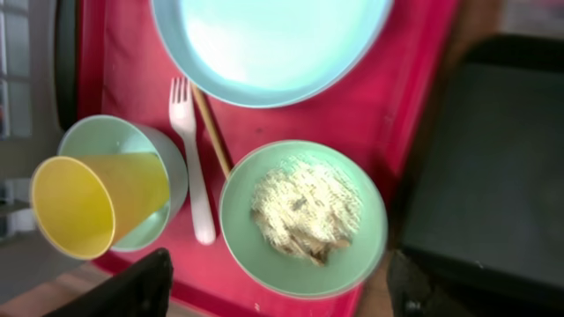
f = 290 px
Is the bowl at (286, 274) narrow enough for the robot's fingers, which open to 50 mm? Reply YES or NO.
NO
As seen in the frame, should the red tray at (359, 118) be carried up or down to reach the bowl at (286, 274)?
Down
